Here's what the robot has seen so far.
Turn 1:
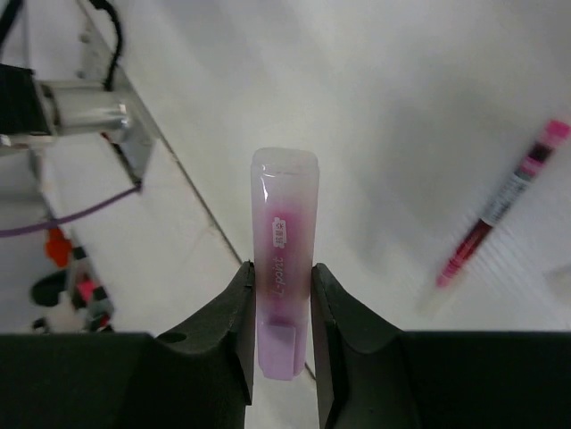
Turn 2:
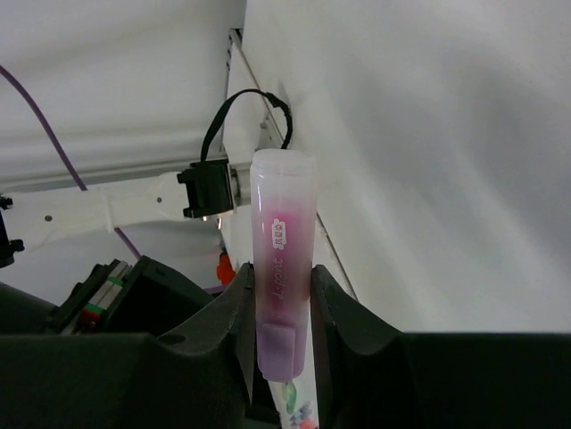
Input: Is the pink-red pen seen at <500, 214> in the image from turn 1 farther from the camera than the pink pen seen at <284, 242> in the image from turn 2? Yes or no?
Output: yes
